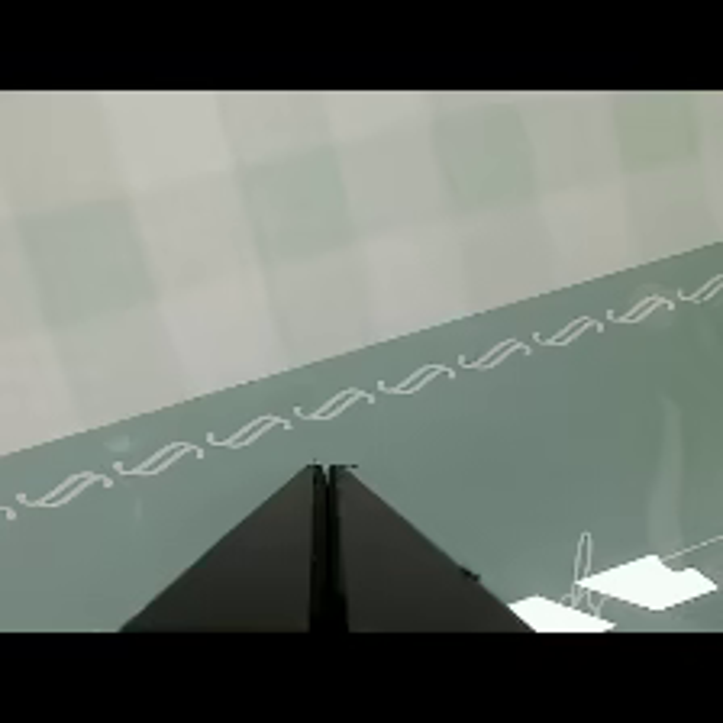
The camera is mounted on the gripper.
Prompt: Roughly how far is the spot at [372, 382] from the spot at [676, 424] in the actual scene? (in mm)
Response: About 144 millimeters

Prompt: Roughly how far is the spot at [714, 518] from the spot at [192, 227] in the actual scene? (in mm)
Response: About 267 millimeters

Prompt: Roughly how far is the spot at [472, 343] from the spot at [143, 550] in the actual scene? (in mm)
Response: About 151 millimeters

Prompt: Camera-to-spot at [372, 382] range? (in mm)
Response: About 305 millimeters

